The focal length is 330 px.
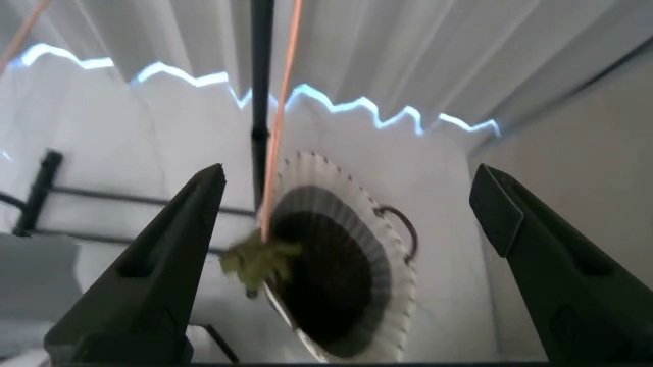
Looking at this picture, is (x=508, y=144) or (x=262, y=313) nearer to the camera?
(x=262, y=313)

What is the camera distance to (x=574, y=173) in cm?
99.7

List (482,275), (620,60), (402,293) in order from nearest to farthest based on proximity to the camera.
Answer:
(402,293) → (620,60) → (482,275)

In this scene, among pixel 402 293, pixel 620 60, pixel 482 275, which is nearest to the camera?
pixel 402 293

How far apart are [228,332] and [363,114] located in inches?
38.14

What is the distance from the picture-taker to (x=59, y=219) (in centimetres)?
106.3

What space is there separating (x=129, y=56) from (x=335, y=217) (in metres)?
0.939

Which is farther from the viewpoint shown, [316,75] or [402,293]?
[316,75]

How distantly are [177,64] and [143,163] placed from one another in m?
0.402

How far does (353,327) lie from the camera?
0.955 metres

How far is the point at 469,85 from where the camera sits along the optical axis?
119.9 centimetres

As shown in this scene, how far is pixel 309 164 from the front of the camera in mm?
844

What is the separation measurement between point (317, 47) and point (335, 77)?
0.506 ft

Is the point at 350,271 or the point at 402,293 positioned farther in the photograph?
the point at 350,271

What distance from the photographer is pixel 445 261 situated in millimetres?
1246

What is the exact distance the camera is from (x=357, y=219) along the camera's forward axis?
0.931 m

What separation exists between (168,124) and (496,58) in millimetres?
1172

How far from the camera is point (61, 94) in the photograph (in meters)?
1.200

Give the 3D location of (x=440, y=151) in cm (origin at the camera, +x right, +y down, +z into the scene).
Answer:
(49.7, -14.0, 141.4)

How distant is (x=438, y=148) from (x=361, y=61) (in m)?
0.520

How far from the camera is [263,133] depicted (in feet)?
1.601

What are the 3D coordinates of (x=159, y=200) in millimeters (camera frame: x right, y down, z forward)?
(-565, 56, 1134)

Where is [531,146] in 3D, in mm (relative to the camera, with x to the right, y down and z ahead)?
(738, -134, 1169)
